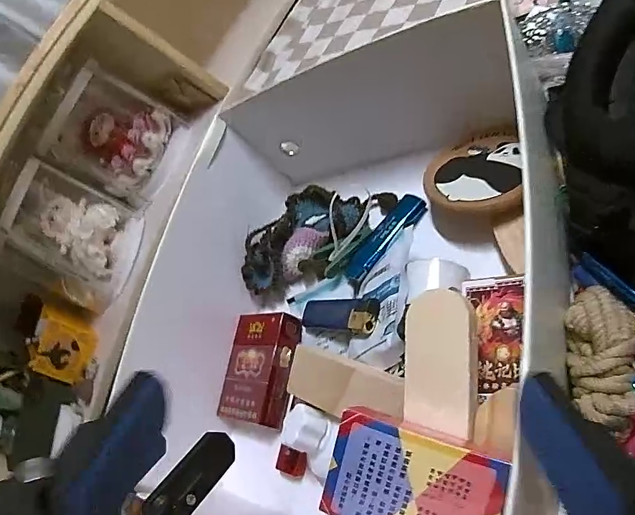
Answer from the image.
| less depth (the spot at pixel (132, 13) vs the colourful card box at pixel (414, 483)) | colourful card box at pixel (414, 483) |
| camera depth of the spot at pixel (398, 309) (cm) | 25 |
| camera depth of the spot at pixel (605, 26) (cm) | 18 |
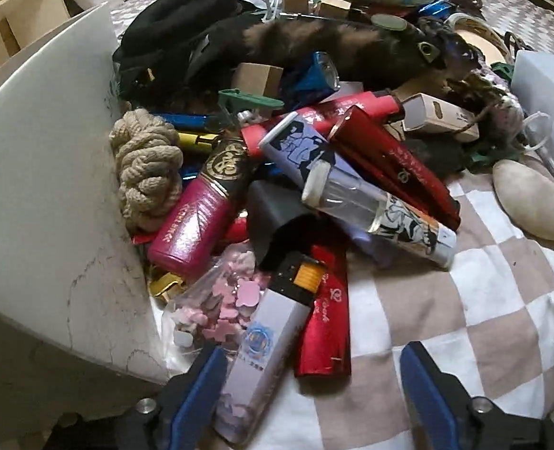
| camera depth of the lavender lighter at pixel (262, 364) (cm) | 10 |
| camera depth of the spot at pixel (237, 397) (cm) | 9 |
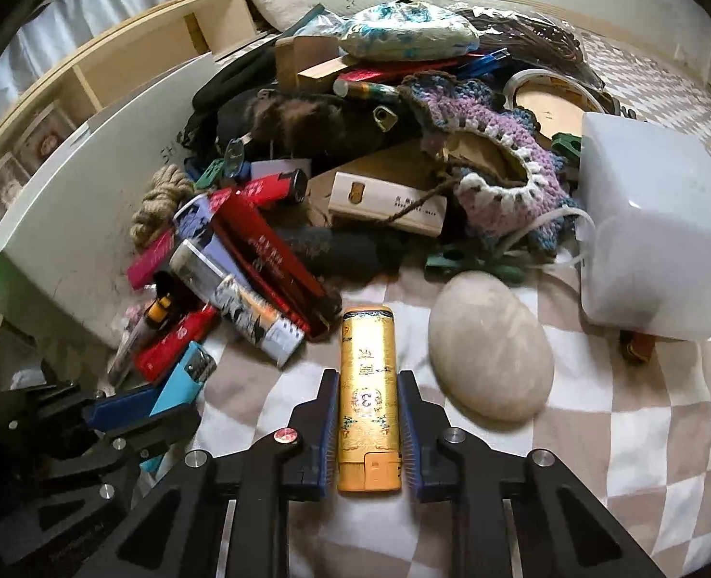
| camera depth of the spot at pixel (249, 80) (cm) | 17 |
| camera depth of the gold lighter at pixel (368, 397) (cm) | 10 |
